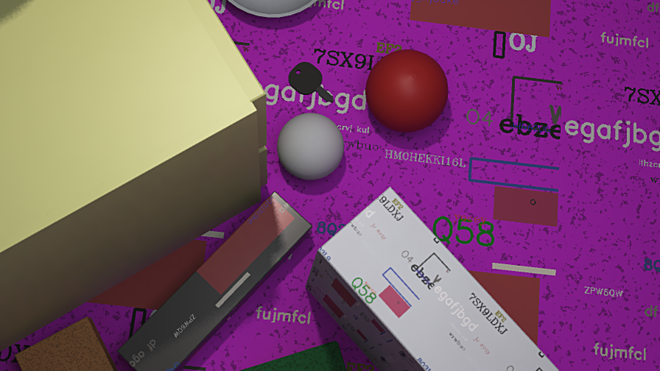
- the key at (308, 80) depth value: 29.1 in
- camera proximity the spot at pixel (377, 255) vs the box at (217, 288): the spot at pixel (377, 255)
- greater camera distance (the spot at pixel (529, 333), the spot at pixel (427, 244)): the spot at pixel (529, 333)
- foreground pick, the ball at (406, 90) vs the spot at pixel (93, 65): the spot at pixel (93, 65)
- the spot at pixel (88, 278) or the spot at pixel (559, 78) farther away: the spot at pixel (559, 78)
